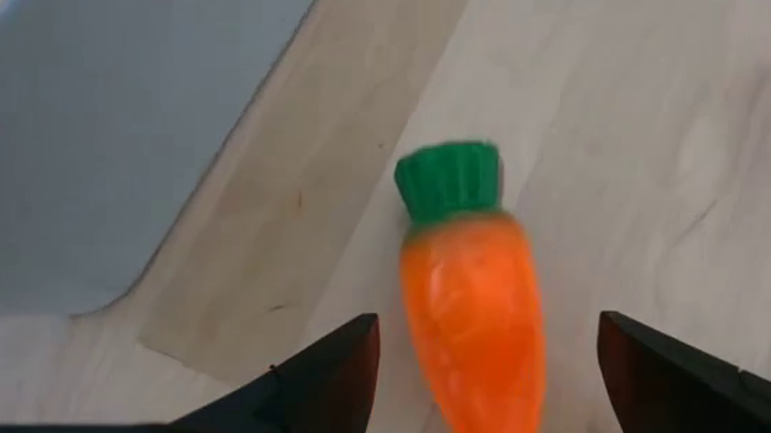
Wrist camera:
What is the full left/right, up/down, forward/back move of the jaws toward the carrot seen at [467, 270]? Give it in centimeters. About 0.4 cm left, 1.4 cm up and 0.4 cm forward.
